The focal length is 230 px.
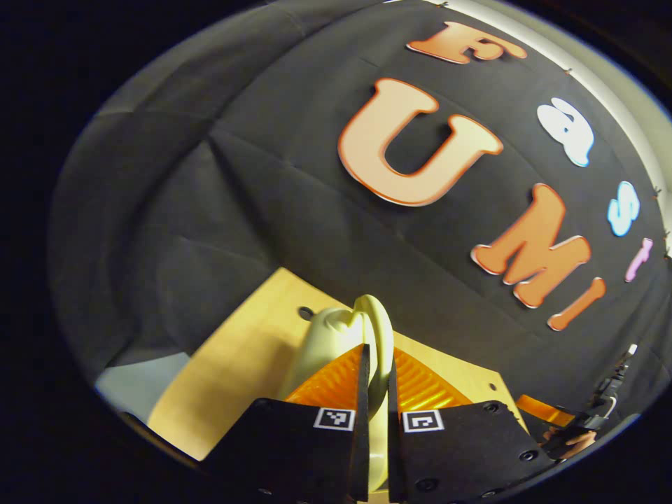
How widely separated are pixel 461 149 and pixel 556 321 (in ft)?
2.38

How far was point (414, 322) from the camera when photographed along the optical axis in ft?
2.13

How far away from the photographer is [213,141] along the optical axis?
0.51 meters

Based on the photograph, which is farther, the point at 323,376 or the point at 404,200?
the point at 404,200

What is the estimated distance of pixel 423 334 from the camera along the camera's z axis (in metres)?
0.67

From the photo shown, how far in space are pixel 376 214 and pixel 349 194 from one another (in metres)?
0.09

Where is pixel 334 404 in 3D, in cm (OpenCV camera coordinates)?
(-0.5, 7.5, 7.6)

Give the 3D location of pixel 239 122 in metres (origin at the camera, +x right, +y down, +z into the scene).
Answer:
(-0.293, -0.405, 0.489)

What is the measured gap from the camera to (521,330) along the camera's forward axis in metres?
0.52

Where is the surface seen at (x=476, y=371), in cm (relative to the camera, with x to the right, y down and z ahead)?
(56.8, 58.7, 68.6)

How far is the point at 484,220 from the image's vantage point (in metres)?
0.45

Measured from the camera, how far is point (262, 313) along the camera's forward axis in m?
0.56

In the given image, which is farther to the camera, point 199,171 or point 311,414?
point 199,171

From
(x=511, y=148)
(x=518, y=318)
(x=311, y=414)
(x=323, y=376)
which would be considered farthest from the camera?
(x=518, y=318)

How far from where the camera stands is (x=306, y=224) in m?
0.60

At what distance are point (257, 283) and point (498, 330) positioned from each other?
851 mm

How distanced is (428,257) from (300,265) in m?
0.37

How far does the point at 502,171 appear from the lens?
0.38 meters

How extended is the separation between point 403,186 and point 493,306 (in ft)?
1.61

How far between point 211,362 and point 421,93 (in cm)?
79.1

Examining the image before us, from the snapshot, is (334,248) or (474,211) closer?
(474,211)

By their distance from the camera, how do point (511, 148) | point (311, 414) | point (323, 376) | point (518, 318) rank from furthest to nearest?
point (518, 318), point (511, 148), point (323, 376), point (311, 414)

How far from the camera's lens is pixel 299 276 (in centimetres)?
69.9
